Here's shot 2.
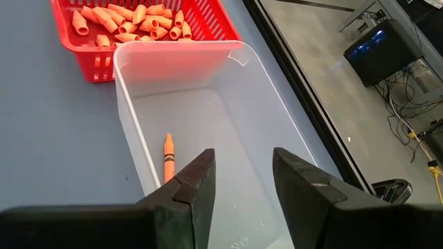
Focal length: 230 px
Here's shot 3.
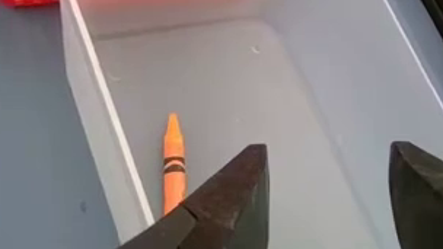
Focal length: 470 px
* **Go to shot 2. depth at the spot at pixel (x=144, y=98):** 21.3 cm
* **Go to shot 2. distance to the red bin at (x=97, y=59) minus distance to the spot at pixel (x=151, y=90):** -5.1 cm
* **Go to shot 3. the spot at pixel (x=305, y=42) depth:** 23.9 cm
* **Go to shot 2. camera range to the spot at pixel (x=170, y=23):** 25.4 cm
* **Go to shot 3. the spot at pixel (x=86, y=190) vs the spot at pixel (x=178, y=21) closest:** the spot at pixel (x=86, y=190)
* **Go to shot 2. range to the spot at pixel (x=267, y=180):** 22.9 cm
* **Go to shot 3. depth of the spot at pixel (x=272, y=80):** 23.8 cm
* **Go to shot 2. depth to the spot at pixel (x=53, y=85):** 18.2 cm
